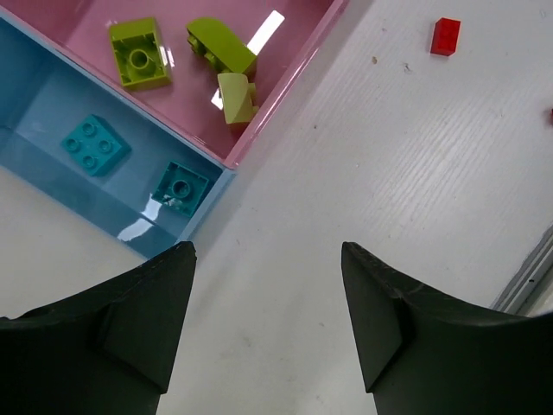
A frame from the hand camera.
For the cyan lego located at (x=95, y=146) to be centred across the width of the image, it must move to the right.
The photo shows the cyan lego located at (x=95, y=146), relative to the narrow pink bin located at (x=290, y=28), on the left.
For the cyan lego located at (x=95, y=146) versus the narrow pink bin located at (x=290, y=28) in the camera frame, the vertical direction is down.
